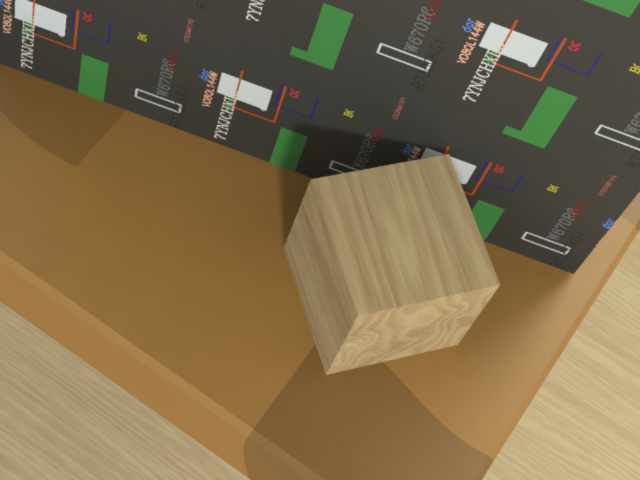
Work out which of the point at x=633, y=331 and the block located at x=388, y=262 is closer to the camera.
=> block located at x=388, y=262
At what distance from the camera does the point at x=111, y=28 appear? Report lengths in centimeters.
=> 41.1
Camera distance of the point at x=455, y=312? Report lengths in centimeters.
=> 40.5
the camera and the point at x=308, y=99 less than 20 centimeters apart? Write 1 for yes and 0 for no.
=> 0
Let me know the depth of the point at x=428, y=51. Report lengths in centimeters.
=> 38.0
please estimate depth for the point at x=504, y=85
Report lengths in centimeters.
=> 38.2
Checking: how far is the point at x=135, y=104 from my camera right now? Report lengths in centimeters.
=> 44.0
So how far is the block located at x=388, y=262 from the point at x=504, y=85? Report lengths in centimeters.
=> 5.5
